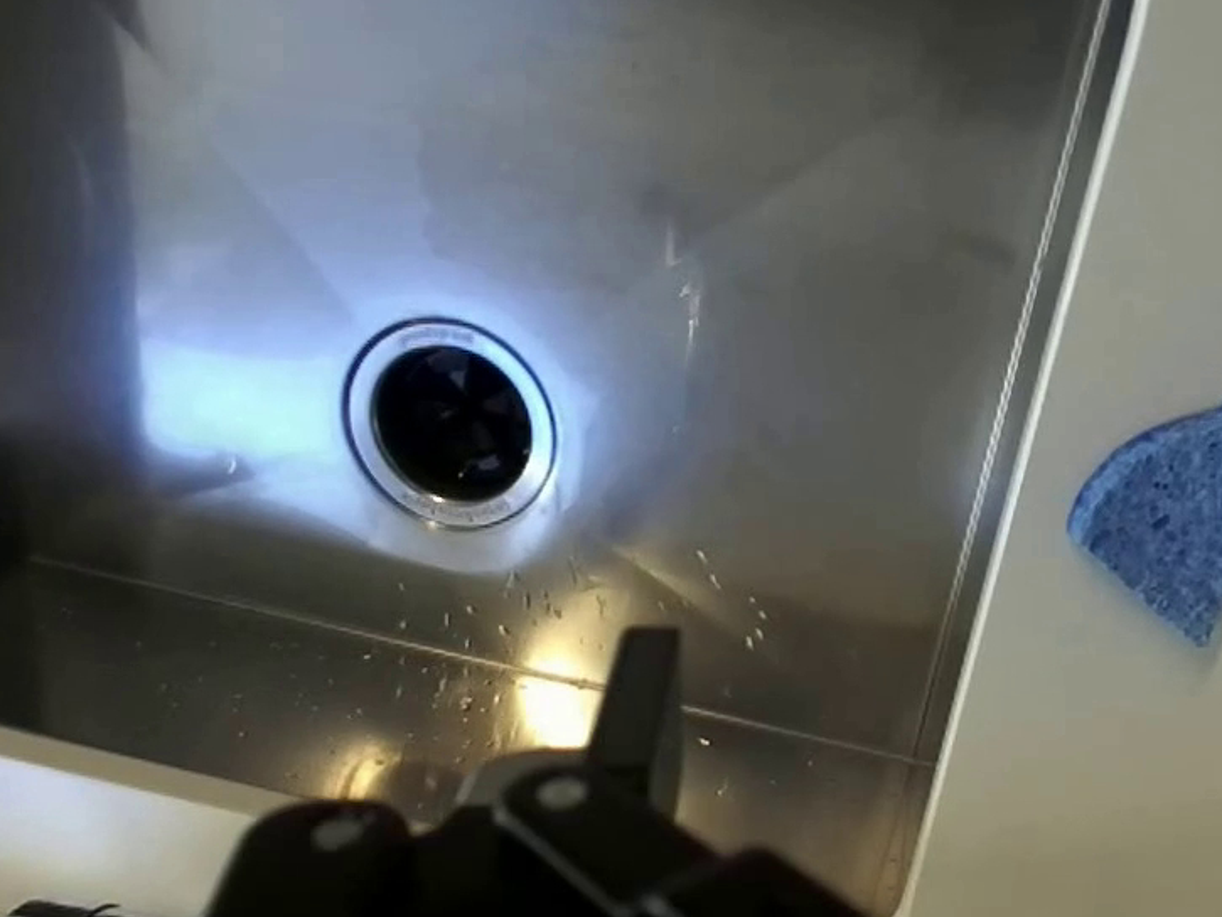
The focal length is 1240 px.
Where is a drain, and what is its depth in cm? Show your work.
Position in the image: (442, 405)
Opposite edges: (363, 354), (537, 493)
Size in the image = √((537 - 363)² + (493 - 354)²) = 223 px
Physical size ≈ 11.6 cm
Depth = focal length · physical size / size in the image = 1240 · 11.6 / 223 = 64.5 cm
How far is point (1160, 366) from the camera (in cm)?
42.0
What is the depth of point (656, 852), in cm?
10.4
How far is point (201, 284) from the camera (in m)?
0.649
